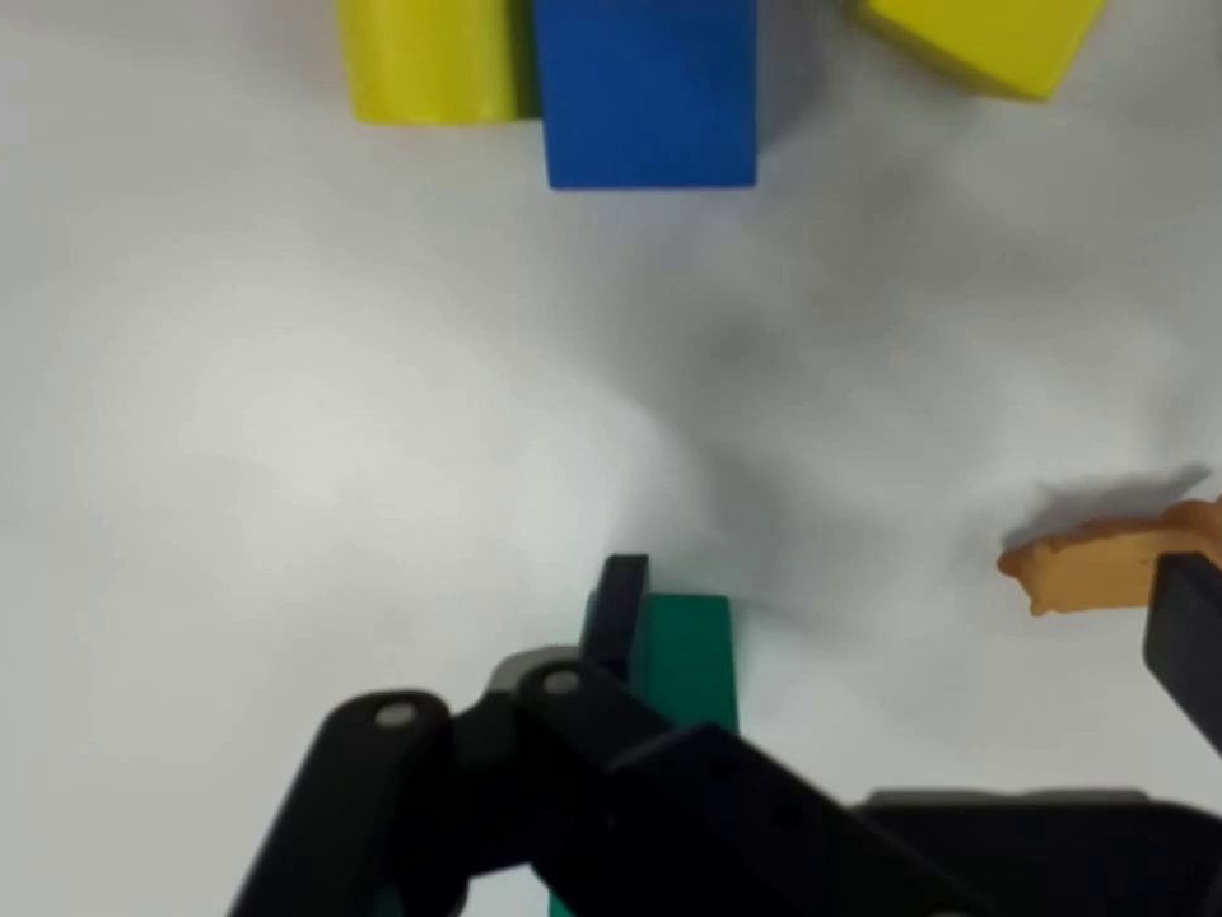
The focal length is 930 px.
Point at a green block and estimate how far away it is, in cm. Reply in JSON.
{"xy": [684, 673], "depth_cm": 17.4}
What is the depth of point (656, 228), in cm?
16.4
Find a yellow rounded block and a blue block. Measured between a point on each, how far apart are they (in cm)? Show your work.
Yellow rounded block: pixel (441, 52), depth ~ 12.4 cm
Blue block: pixel (644, 59), depth ~ 12.4 cm
Offset across the image ~ 2.7 cm
Depth offset = 12.4 - 12.4 = 0.0 cm
Total distance = sqrt(offset across the image**2 + depth offset**2) = sqrt(2.7**2 + 0.0**2) = 2.7 cm
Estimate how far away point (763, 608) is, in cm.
19.7
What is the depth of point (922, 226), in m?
0.17
